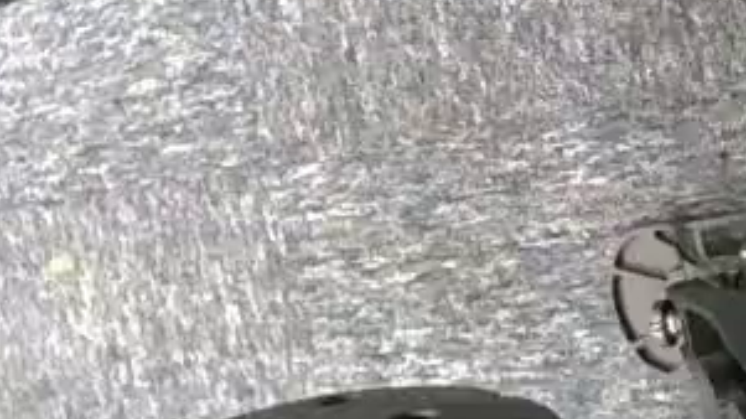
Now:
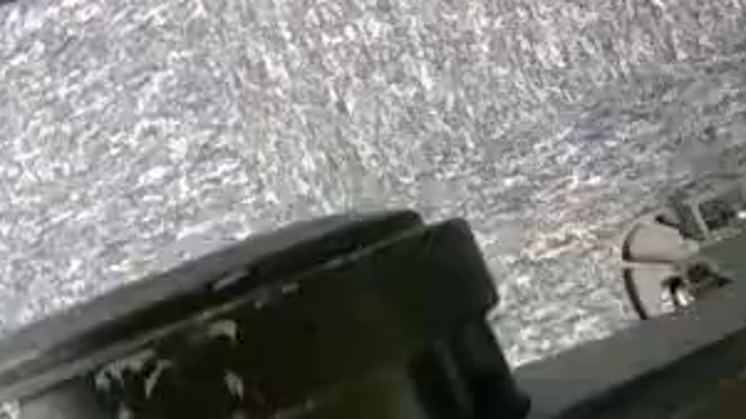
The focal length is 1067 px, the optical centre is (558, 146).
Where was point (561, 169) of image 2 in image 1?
[566, 163]
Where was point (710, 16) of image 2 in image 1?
[745, 42]
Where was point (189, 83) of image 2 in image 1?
[196, 0]
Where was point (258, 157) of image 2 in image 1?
[257, 89]
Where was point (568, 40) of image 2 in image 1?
[597, 37]
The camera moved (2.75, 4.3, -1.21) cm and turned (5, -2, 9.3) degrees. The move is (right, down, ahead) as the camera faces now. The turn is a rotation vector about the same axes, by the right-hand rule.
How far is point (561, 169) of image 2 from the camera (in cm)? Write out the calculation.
Match in image 1: (566, 163)
Lens distortion: small
Without the rotation = (566, 163) rotated by (-5, 2, -9.3) degrees = (614, 252)
Disparity in y = 252 − 169 = 83 px
Pixels from centre = 252 − 146 = 106 px
Depth = (focal length × move down − pixels from centre × move ahead) ÷ disparity = (1067 × 4.3 − 106 × (-1.21)) ÷ 83 = (4588.1 − (-128.26)) ÷ 83 = 4716.36 ÷ 83 = 56.8 cm
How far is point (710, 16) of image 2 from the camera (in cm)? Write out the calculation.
Match in image 1: (745, 42)
Lens distortion: small
Without the rotation = (745, 42) rotated by (-5, 2, -9.3) degrees = (770, 103)
Disparity in y = 103 − 16 = 87 px
Pixels from centre = 103 − 146 = -43 px
Depth = (focal length × move down − pixels from centre × move ahead) ÷ disparity = (1067 × 4.3 − (-43) × (-1.21)) ÷ 87 = (4588.1 − 52.03) ÷ 87 = 4536.07 ÷ 87 = 52.1 cm
